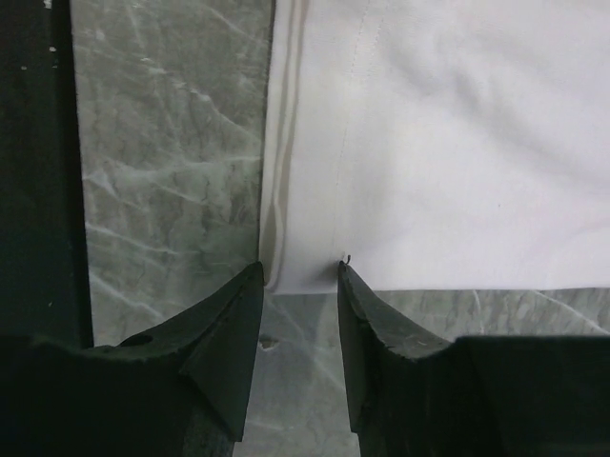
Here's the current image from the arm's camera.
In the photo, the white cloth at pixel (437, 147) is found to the right of the gripper.
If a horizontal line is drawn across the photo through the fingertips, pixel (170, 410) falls below it.
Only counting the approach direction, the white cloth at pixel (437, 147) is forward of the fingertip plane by 0.04 metres.
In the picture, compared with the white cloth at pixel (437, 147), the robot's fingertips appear lower.
